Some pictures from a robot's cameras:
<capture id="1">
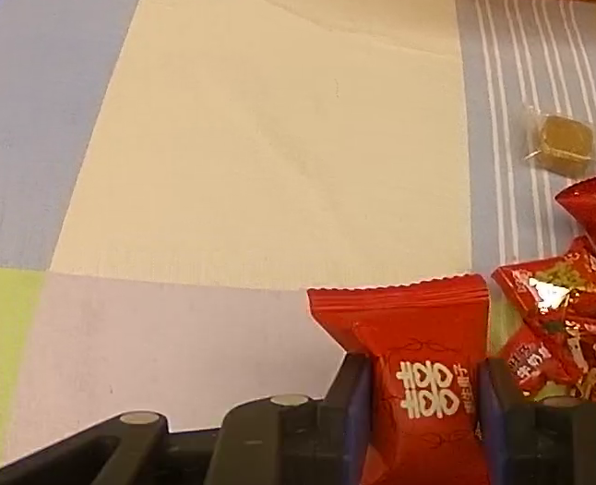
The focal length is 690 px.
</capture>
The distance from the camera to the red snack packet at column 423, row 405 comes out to 5.5 inches.
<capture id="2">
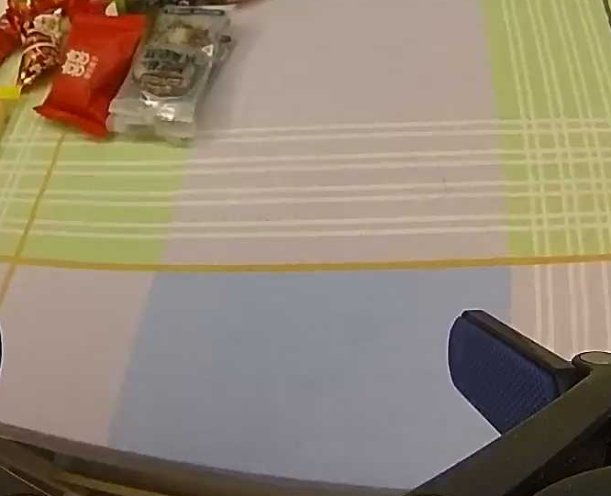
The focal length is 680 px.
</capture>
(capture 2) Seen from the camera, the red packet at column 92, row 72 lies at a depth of 12.8 inches.
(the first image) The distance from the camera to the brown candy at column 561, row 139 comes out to 9.9 inches.
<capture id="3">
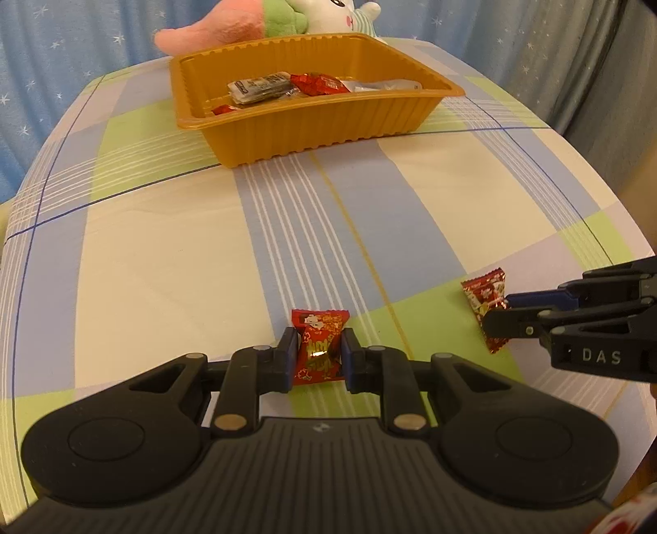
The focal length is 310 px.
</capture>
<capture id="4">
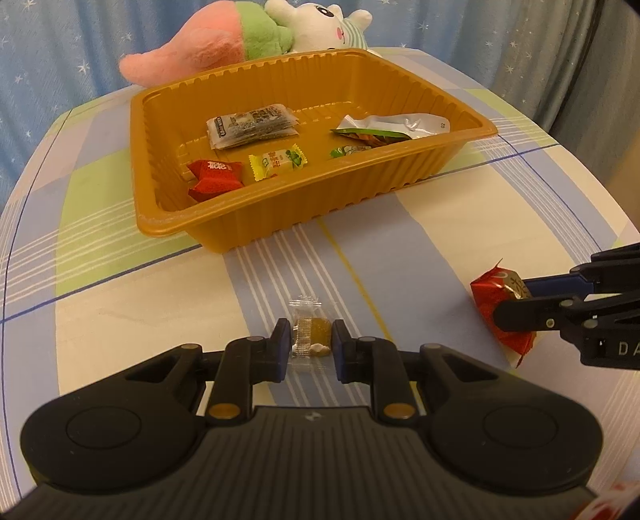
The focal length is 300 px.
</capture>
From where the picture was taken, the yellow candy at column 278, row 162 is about 9.3 inches away.
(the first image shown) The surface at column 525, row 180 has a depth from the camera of 10.0 inches.
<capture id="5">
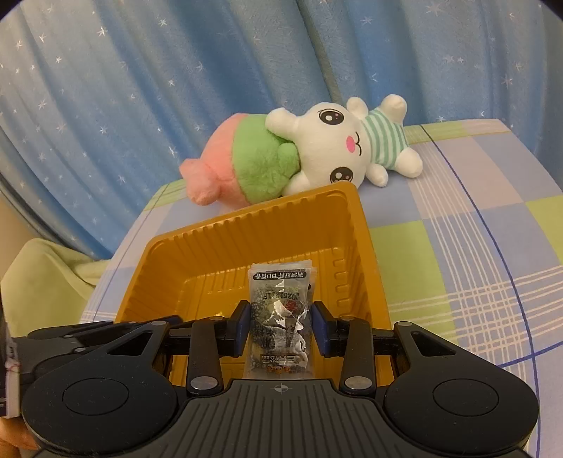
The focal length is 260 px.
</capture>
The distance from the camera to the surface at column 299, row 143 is 12.0 inches.
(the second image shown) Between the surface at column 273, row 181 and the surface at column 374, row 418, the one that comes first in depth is the surface at column 374, row 418.
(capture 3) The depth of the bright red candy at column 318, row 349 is 5.8 inches.
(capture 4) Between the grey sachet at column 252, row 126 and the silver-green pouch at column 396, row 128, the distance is 5.2 inches.
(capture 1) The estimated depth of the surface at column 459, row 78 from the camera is 11.0 inches.
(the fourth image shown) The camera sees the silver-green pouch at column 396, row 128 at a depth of 9.6 inches.
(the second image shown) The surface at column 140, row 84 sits 12.6 inches from the camera.
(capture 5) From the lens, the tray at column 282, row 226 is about 11.1 inches away.
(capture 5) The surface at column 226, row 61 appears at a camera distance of 18.8 inches.
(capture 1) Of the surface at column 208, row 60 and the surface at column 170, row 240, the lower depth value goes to the surface at column 170, row 240.
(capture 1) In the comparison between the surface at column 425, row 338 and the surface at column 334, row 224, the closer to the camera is the surface at column 425, row 338.
